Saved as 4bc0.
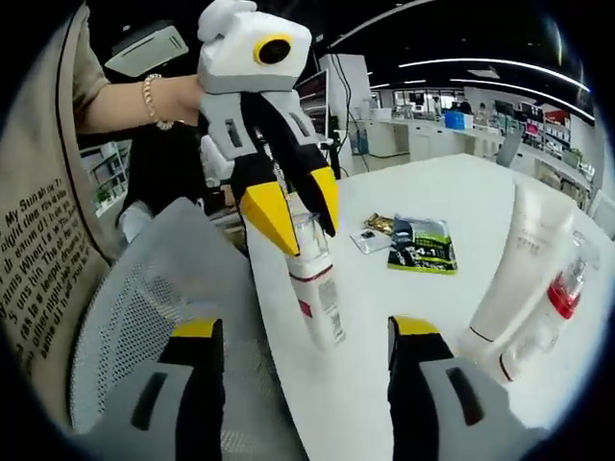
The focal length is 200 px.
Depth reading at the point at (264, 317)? 251 mm
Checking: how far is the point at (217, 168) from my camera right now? 113 mm
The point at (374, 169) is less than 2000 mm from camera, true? no
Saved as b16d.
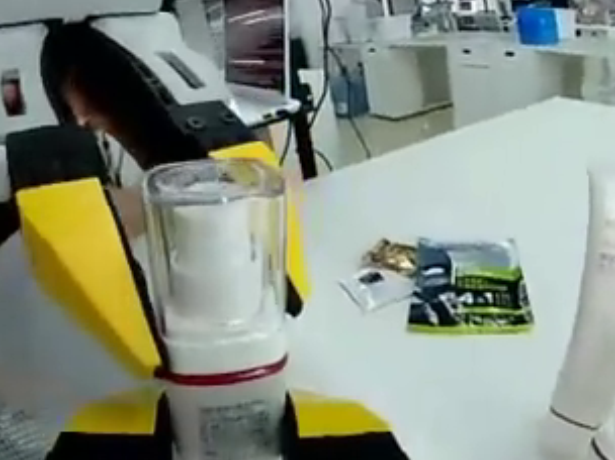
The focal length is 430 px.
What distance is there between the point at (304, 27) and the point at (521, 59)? 2463 mm
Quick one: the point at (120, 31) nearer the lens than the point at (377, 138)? yes
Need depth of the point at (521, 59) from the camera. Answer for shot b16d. 2290 mm
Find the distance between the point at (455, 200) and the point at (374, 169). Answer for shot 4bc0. 2652 mm
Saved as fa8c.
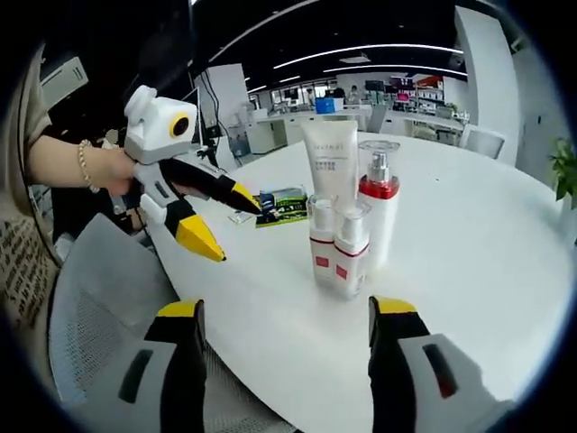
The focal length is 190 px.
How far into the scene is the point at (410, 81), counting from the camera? 2937 mm
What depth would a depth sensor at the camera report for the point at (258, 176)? 623 mm
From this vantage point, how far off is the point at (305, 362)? 151 mm
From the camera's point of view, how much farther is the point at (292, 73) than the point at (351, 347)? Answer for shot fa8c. 4361 mm
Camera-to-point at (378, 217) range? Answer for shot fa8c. 174 mm
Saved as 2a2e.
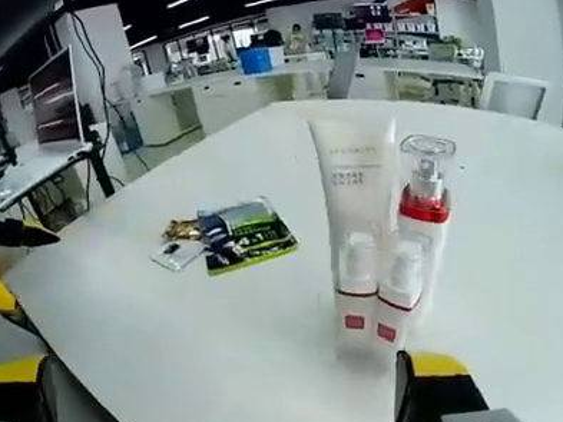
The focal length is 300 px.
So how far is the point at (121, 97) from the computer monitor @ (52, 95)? 3600 mm
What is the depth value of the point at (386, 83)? 2125 mm
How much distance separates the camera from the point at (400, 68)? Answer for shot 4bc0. 3532 mm
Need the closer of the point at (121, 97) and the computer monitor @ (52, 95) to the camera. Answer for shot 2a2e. the computer monitor @ (52, 95)
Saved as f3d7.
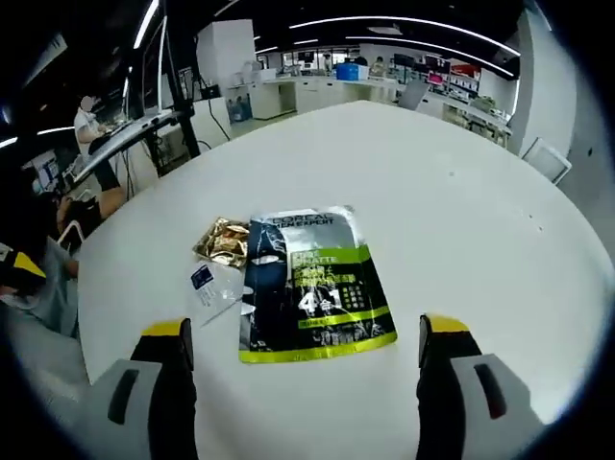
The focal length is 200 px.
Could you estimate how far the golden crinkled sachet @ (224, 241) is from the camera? 204 mm
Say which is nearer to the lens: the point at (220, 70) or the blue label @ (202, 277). the blue label @ (202, 277)
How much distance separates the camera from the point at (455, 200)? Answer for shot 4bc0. 414 mm
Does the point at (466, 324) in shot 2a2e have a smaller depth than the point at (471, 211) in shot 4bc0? yes
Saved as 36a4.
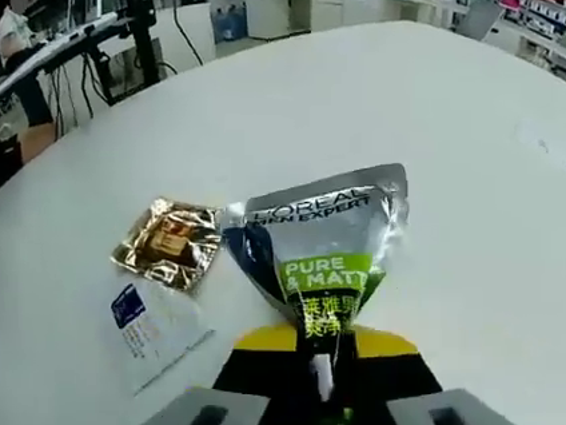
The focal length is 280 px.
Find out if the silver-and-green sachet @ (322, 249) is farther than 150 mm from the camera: no
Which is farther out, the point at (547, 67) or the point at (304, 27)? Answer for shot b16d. the point at (304, 27)
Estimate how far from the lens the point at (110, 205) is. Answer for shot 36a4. 203 mm
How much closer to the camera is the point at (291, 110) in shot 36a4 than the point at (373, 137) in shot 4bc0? 2986 mm
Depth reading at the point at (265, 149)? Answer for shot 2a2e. 710 mm
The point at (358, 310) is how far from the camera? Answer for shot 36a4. 105 mm
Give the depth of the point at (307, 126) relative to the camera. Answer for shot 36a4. 249 mm
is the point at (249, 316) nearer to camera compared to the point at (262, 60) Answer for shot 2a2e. yes
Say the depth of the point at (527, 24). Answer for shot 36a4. 2310 mm
